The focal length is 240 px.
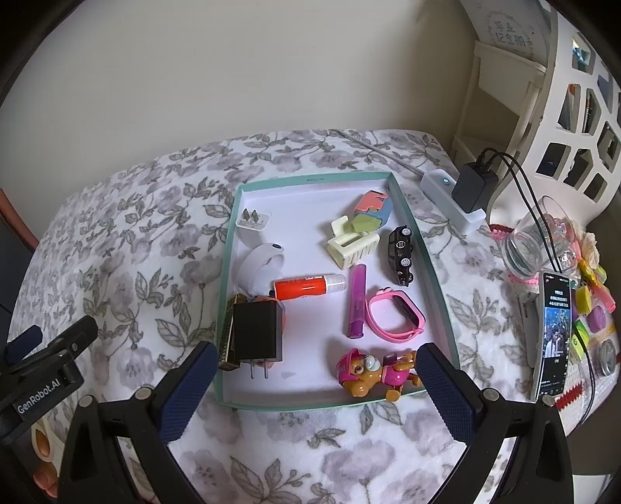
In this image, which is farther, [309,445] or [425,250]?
[425,250]

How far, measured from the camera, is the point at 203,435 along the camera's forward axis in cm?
18.8

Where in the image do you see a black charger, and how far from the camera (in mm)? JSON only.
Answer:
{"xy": [257, 332], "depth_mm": 194}

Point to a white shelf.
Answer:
(563, 97)

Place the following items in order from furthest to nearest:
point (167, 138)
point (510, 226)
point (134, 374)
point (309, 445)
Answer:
1. point (167, 138)
2. point (510, 226)
3. point (134, 374)
4. point (309, 445)

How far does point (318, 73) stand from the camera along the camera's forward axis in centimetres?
37.0

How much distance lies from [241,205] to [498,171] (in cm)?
47.0

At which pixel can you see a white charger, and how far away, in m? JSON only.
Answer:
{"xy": [252, 225], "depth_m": 0.268}

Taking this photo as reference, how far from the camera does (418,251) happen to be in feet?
0.89

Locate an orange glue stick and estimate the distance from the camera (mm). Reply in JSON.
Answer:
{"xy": [306, 287], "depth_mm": 245}

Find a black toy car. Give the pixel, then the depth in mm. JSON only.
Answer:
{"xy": [400, 249], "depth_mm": 254}

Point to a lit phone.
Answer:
(553, 333)

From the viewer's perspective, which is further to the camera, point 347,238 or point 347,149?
point 347,149

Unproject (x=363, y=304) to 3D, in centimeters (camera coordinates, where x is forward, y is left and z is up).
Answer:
(23.7, -4.9, -3.2)

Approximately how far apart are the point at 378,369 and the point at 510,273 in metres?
0.27

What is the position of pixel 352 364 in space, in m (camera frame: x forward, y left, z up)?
(0.196, -0.033, -0.079)

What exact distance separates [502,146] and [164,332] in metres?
0.87

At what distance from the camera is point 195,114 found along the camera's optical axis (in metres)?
0.42

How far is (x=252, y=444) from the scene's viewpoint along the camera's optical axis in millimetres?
186

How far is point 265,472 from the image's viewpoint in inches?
6.65

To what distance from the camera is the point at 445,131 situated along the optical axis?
46.4 centimetres

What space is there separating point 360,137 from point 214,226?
34.5cm

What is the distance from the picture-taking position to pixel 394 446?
17.8 cm
